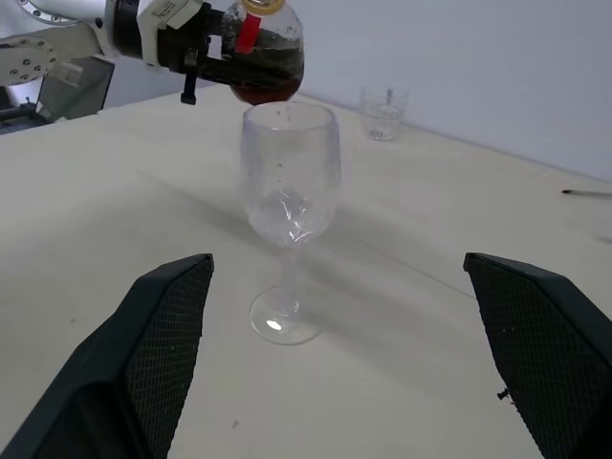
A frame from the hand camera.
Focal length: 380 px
<question>Could you check if pixel (568, 442) is closer to the camera than 5 cm? (yes/no)</question>
<answer>no</answer>
<question>Give me the range from the camera to pixel (377, 389).</question>
<answer>25.4 cm</answer>
<question>Where along the depth axis is pixel (326, 346), counting from the camera?</question>
<answer>28.3 cm</answer>
<question>How much distance lies between pixel (377, 389) and pixel (284, 353), point to point?</question>
<answer>7.0 cm</answer>
